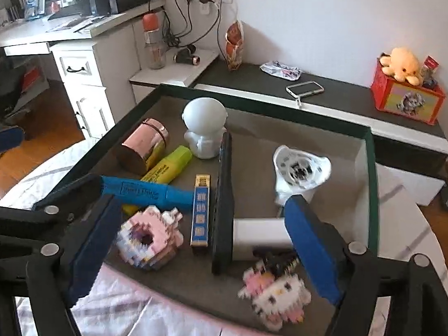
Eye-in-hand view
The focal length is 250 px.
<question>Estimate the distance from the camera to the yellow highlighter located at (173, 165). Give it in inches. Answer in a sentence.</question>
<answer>The depth of the yellow highlighter located at (173, 165) is 10.9 inches.</answer>
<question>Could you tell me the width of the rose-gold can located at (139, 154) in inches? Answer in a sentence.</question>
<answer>Side to side, the width of the rose-gold can located at (139, 154) is about 1.7 inches.</answer>
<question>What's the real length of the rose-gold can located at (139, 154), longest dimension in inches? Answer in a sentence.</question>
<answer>End to end, the rose-gold can located at (139, 154) spans about 2.7 inches.</answer>
